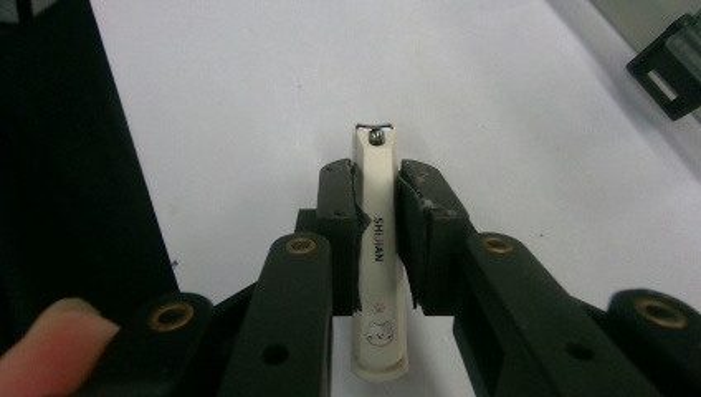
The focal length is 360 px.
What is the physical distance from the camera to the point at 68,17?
26.6 cm

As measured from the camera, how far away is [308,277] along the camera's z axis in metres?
0.066

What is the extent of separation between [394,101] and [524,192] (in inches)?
2.33

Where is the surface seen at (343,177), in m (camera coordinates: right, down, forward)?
(-0.002, -0.006, 0.099)

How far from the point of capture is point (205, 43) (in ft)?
0.508

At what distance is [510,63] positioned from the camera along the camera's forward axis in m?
0.144

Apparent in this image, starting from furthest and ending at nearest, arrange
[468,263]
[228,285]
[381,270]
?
[228,285]
[381,270]
[468,263]

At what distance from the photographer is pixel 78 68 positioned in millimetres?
240

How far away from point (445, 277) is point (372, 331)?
2.5cm

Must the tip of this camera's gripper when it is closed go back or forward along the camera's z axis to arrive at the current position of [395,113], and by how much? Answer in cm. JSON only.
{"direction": "forward", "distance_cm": 2.8}

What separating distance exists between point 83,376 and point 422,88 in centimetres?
13.3

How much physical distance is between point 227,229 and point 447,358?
8.6cm

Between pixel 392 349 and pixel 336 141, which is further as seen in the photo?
pixel 336 141

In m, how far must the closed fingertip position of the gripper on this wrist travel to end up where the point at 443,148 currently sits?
0.043

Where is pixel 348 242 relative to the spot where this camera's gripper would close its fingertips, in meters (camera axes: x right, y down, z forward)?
(-0.009, 0.003, -0.032)

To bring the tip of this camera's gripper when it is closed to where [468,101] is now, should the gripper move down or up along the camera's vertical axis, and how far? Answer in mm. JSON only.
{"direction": "up", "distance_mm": 44}

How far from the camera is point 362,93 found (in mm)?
143

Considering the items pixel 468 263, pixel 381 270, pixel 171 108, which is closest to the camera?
pixel 468 263

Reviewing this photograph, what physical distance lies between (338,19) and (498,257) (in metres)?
0.128

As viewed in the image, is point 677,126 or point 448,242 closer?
point 448,242

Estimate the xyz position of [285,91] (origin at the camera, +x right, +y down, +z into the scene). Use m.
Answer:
(-0.026, -0.043, 0.146)

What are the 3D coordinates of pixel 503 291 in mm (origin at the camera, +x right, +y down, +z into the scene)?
(26, 16, 61)

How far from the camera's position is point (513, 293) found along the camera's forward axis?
6.1 centimetres

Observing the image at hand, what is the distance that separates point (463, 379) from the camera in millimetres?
111

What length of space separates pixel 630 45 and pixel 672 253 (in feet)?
0.267

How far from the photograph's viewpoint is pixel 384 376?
91mm
